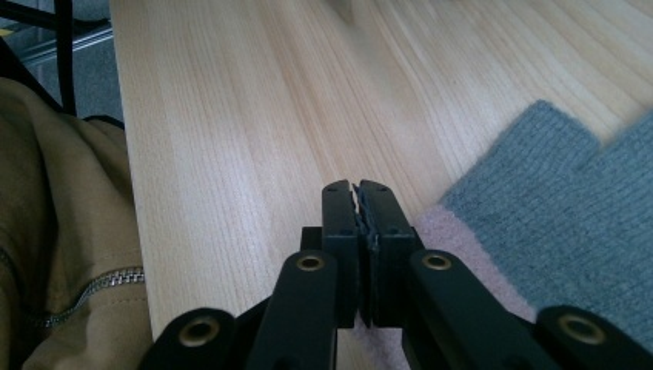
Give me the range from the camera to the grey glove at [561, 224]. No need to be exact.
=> 5in
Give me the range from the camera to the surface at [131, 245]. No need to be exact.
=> 6in
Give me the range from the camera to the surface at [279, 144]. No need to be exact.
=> 6in
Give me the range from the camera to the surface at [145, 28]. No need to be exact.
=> 7in
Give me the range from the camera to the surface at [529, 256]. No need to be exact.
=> 5in
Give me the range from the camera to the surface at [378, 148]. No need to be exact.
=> 6in
